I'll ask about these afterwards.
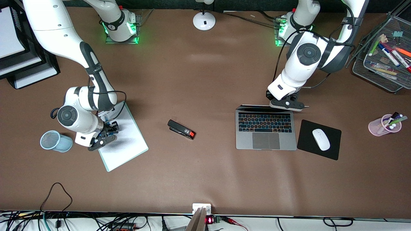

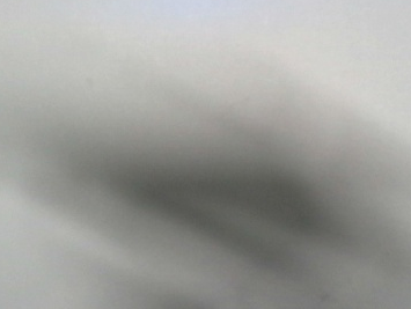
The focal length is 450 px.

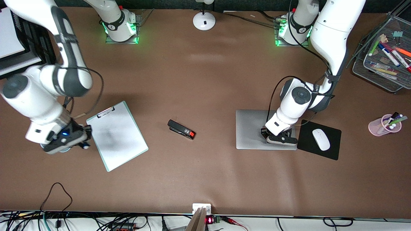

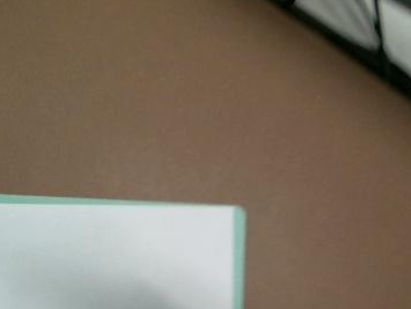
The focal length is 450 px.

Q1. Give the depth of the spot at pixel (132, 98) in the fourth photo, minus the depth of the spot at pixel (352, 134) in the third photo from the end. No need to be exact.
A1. 261 millimetres

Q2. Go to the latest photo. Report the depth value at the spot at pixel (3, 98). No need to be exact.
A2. 398 millimetres

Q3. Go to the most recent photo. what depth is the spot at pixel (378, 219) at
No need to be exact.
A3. 387 millimetres

